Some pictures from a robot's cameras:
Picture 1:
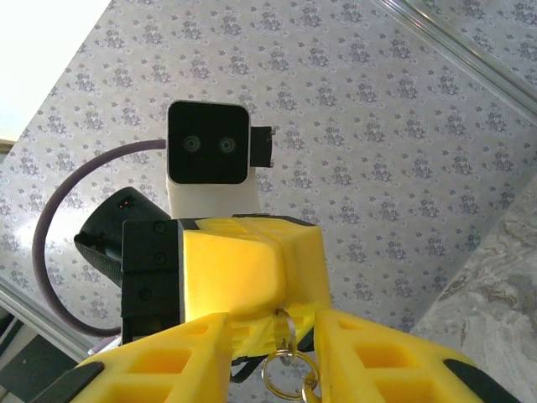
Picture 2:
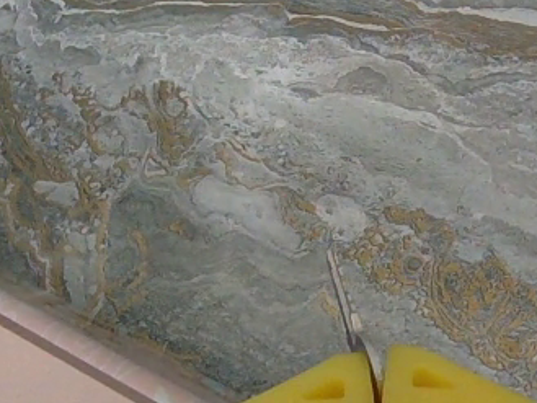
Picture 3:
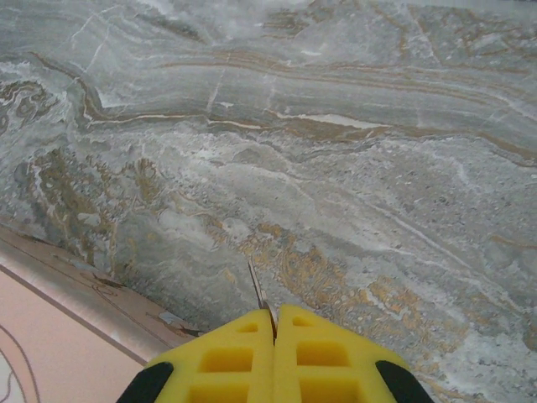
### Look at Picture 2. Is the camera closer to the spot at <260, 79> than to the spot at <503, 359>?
nope

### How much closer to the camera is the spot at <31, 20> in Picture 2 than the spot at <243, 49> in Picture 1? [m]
0.466 m

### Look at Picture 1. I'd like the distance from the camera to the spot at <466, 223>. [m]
0.712 m

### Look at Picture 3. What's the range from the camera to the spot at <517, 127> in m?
0.195 m

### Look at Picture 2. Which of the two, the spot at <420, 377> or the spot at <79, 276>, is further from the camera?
the spot at <79, 276>

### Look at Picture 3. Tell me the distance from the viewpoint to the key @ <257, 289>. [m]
0.176 m

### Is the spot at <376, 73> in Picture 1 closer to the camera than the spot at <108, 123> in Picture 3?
nope

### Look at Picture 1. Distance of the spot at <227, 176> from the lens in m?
0.174 m

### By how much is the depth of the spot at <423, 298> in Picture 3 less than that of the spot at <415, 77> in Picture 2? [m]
0.038 m

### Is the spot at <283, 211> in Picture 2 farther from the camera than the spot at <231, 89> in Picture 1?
nope

